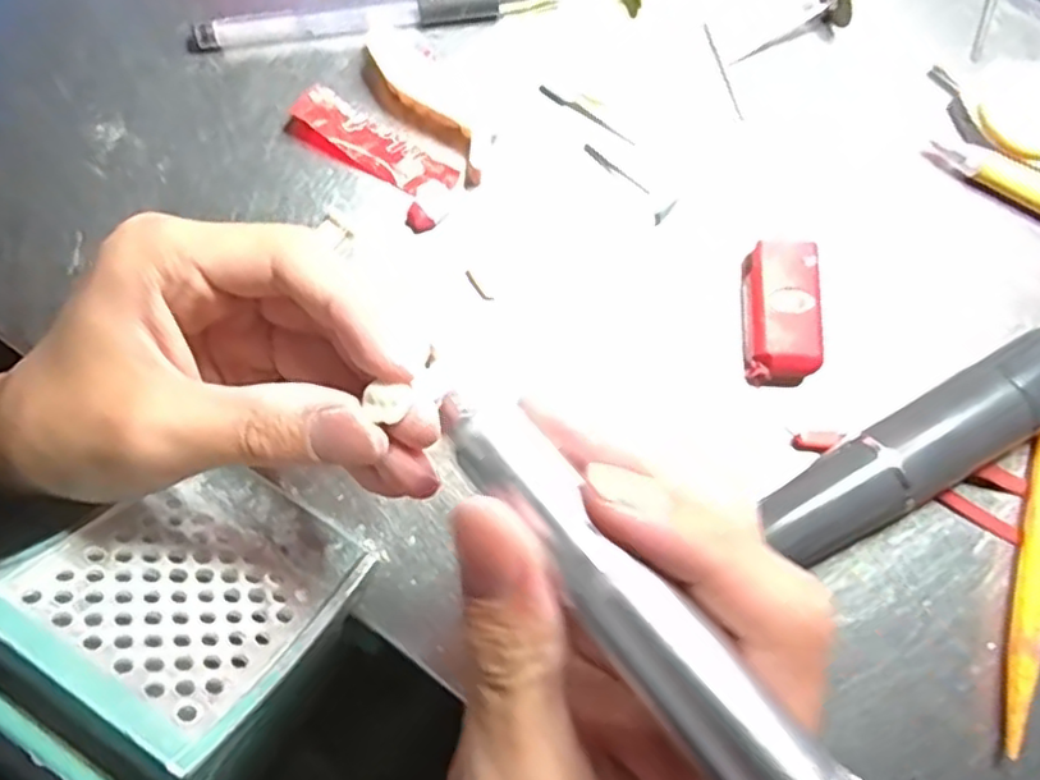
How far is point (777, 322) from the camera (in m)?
0.25
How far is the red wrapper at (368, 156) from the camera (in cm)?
27.2
